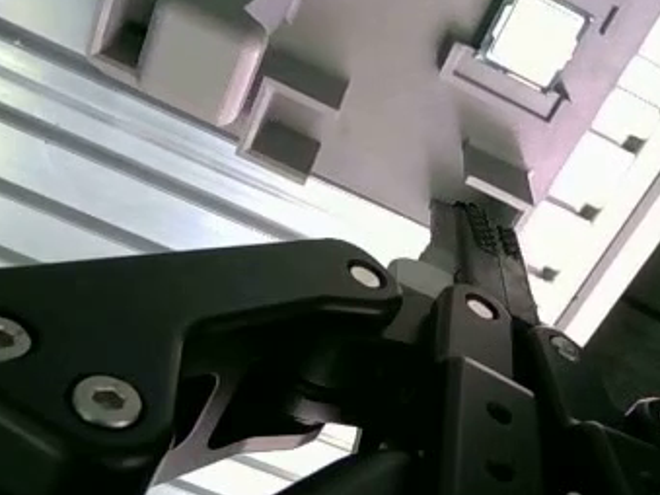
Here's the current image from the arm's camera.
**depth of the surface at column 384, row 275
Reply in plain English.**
The depth of the surface at column 384, row 275 is 122 mm.

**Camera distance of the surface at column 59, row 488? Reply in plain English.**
The z-distance from the camera to the surface at column 59, row 488 is 72 mm.

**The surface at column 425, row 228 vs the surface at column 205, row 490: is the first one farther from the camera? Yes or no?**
No.

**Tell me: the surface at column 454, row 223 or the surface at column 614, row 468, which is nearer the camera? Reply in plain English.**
Of the surface at column 454, row 223 and the surface at column 614, row 468, nearest the camera position is the surface at column 614, row 468.

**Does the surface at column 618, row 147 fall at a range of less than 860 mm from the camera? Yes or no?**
Yes.

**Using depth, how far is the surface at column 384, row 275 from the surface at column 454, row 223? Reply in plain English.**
Measured in 3D, the distance from the surface at column 384, row 275 to the surface at column 454, row 223 is 52 mm.

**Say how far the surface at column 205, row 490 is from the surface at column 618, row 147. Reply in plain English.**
The distance separating the surface at column 205, row 490 and the surface at column 618, row 147 is roughly 330 mm.

